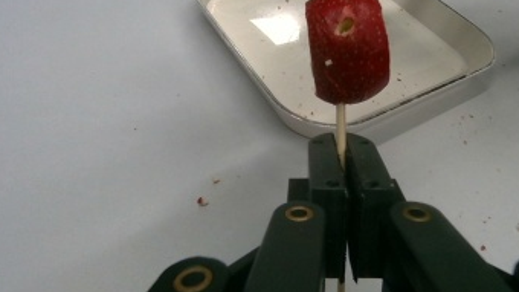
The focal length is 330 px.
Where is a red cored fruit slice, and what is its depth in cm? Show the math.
Location: (347, 32)
Opposite edges: (309, 50), (387, 41)
Size in pixels = √((387 - 309)² + (50 - 41)²) = 79 px
Physical size ≈ 2.0 cm
Distance = focal length × physical size / size in pixels = 330 × 2.0 / 79 = 8.4 cm
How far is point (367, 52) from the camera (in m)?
0.082
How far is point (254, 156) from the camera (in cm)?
14.9
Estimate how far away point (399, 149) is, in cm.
16.4
